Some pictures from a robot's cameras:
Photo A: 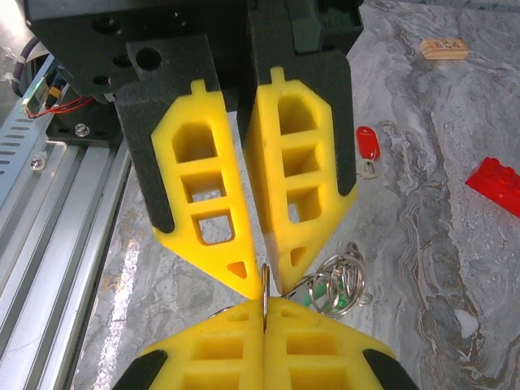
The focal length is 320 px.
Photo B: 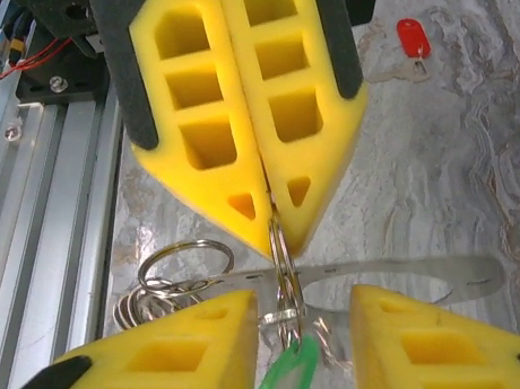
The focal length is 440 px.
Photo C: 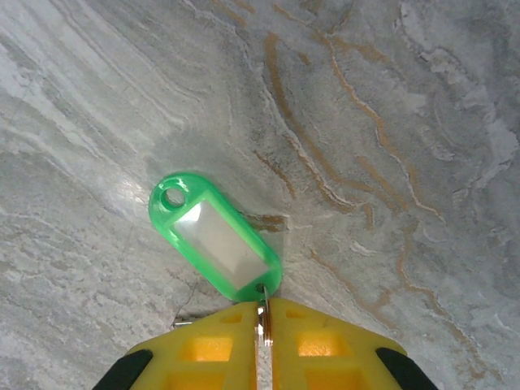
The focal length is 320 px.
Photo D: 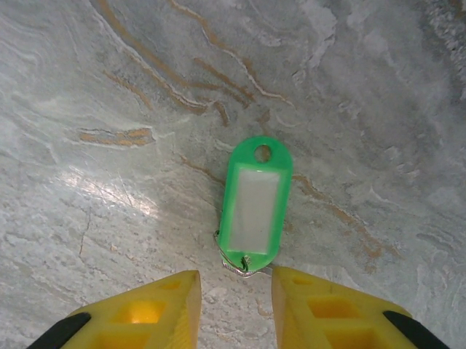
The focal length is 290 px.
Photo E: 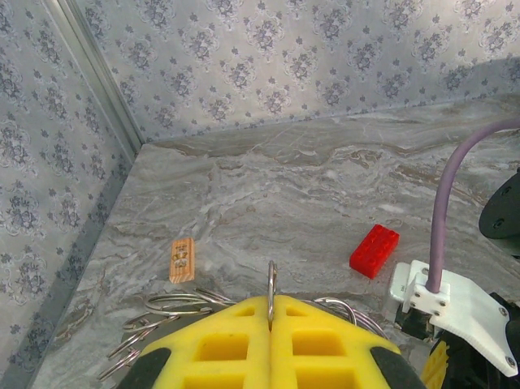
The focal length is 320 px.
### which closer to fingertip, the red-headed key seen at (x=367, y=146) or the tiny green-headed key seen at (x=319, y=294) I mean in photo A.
tiny green-headed key

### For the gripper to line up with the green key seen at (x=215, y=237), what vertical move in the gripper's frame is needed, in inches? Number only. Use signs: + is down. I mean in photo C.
-0.7

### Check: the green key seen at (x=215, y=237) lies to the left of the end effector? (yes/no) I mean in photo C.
yes

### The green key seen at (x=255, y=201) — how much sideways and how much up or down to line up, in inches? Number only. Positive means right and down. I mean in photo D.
+0.3, -0.8

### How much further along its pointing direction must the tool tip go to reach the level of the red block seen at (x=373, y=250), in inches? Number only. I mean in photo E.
9.5

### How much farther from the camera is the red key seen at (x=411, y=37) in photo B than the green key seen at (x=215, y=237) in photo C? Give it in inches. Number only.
11.2

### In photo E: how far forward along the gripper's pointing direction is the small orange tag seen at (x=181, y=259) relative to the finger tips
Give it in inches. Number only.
10.6

